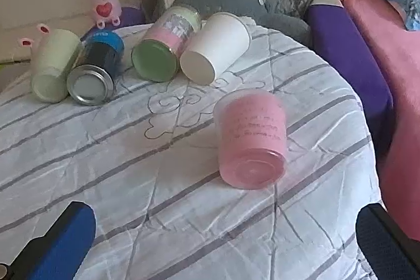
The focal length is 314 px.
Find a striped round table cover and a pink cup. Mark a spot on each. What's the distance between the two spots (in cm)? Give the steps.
Striped round table cover: at (149, 201), depth: about 26.5 cm
Pink cup: at (252, 136), depth: about 24.8 cm
Offset across the image: about 10.7 cm
Depth offset = 26.5 - 24.8 = 1.7 cm
Distance = sqrt(offset across the image^2 + depth offset^2) = sqrt(10.7^2 + 1.7^2) = 10.8 cm
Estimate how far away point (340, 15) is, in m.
0.923
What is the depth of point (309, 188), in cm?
26.2
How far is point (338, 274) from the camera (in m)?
0.223
